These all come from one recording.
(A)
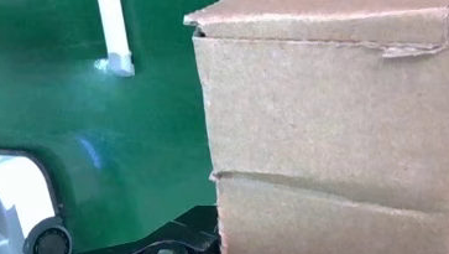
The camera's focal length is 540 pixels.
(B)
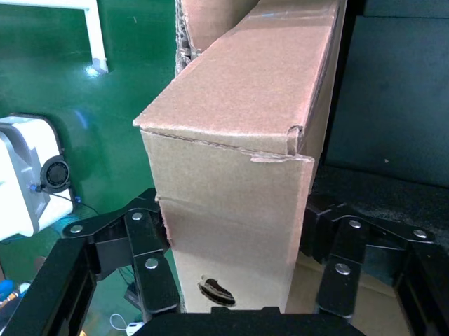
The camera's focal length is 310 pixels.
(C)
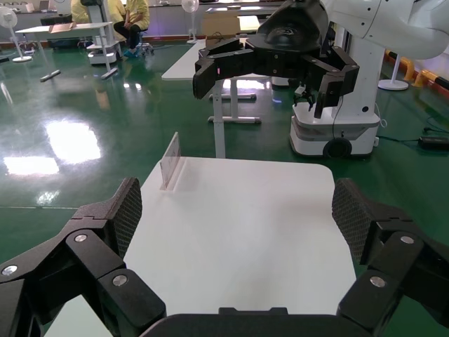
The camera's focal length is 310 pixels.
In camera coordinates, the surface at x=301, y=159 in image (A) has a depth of 12 cm.
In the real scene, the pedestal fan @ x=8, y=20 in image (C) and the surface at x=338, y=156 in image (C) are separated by 417 cm, point to point.
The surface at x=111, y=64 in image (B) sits 123 cm from the camera.
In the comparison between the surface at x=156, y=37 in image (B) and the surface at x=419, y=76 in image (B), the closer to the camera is the surface at x=419, y=76 in image (B).
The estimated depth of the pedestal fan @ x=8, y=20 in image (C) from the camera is 368 cm.
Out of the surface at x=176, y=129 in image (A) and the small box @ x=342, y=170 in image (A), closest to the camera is the small box @ x=342, y=170 in image (A).
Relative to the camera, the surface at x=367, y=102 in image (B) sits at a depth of 35 cm.
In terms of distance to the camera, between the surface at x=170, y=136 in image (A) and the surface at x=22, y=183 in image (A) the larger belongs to the surface at x=22, y=183 in image (A).
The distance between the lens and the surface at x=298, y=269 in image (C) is 71 cm.
